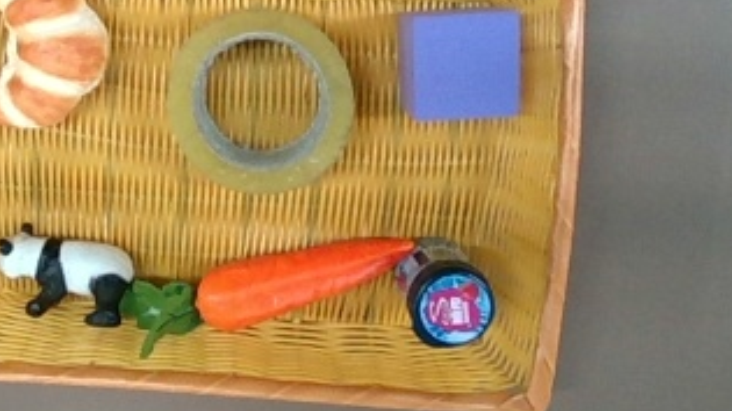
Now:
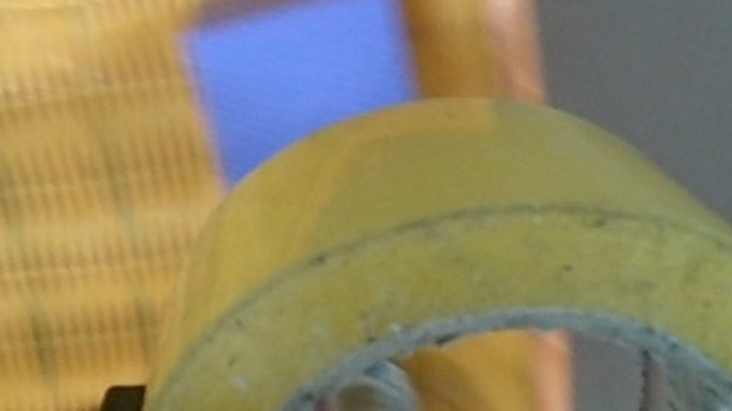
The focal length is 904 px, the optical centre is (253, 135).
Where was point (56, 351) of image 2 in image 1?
[254, 210]
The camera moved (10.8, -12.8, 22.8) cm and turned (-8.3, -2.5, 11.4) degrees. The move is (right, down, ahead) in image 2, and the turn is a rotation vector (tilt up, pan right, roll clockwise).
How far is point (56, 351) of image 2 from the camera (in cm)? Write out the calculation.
In image 1: (254, 210)
Lens distortion: small
With the camera's turn undone = (254, 210) rotated by (8.3, 2.5, -11.4) degrees = (295, 74)
Parallax in y = 74 - 351 = -277 px
Pixels from centre = 74 - 135 = -61 px
Depth = (focal length * move down - pixels from centre * move ahead) / parallax = (904 * (-12.8) - (-61) * 22.8) / (-277) = (-11571.2 - (-1390.8)) / (-277) = -10180.4 / (-277) = 36.8 cm
